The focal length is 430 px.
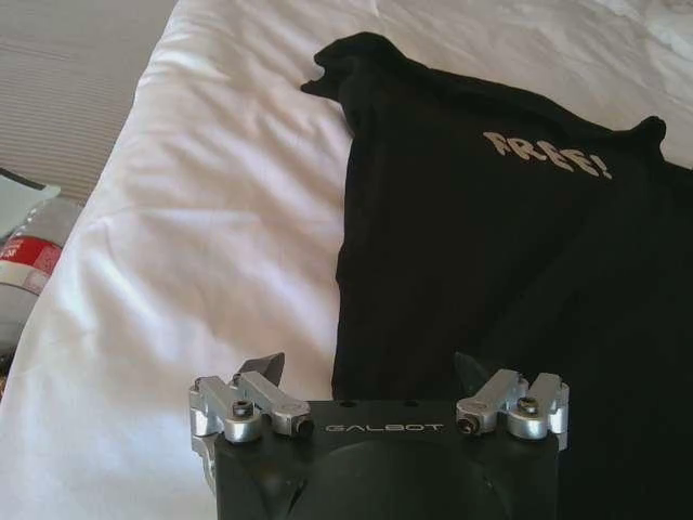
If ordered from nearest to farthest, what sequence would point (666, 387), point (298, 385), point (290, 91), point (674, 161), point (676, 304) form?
point (298, 385), point (666, 387), point (676, 304), point (290, 91), point (674, 161)

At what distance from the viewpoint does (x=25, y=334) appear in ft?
0.877

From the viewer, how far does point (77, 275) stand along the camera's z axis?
0.940 ft

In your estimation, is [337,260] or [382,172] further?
[382,172]

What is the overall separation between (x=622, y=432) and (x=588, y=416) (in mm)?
25

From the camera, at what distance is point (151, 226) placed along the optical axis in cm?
31.1

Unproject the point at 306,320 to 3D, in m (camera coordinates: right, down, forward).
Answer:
(-0.028, 0.036, 0.288)

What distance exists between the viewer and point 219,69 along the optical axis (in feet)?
1.551

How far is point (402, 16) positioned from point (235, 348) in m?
0.689

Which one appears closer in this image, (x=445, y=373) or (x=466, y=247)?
(x=445, y=373)

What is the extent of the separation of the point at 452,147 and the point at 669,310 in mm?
249

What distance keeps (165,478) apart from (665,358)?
1.198 ft

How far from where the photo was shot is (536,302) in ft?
1.113

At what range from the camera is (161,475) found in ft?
0.697

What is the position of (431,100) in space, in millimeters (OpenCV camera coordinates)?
(101, -203, 521)

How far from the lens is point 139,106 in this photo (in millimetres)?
420

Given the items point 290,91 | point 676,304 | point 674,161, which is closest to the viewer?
point 676,304

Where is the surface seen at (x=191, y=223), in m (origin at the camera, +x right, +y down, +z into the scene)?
(-0.118, -0.032, 0.320)

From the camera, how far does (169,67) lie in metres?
0.467

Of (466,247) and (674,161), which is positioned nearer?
(466,247)

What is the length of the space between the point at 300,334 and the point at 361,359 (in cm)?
4.3

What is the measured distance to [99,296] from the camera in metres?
0.273

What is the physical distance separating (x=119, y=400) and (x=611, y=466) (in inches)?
11.87
